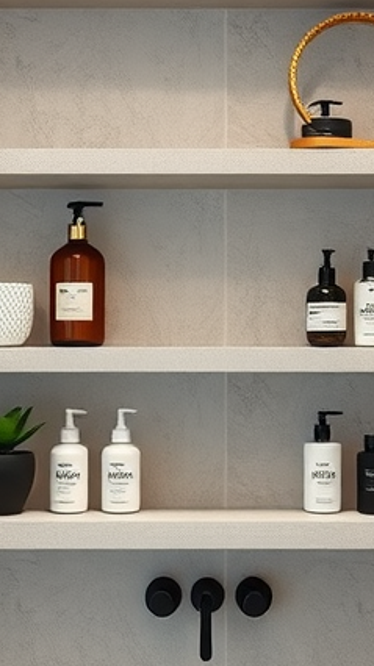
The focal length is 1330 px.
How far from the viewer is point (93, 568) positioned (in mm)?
2280

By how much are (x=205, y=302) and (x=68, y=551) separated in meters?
0.49

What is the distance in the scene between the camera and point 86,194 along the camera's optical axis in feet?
7.59

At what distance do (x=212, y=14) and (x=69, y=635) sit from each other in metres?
1.10

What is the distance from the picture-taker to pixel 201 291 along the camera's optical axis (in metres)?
2.29

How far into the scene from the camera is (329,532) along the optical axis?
6.86 ft

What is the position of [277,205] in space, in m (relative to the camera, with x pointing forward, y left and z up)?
(2.29, -0.16, 0.22)

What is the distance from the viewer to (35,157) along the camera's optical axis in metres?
2.12

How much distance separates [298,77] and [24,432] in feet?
2.52

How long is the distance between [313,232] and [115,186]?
0.35 meters

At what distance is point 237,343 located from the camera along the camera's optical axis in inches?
89.7

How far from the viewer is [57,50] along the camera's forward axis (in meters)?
2.31

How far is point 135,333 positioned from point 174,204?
0.77 feet

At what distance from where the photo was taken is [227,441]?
7.48ft

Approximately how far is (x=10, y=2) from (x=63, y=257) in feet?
1.48

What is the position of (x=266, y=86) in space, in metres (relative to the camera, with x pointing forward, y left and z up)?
(2.30, -0.14, 0.42)

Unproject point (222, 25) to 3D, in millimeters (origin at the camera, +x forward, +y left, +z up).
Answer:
(2303, -62, 528)

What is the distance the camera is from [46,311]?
90.7 inches
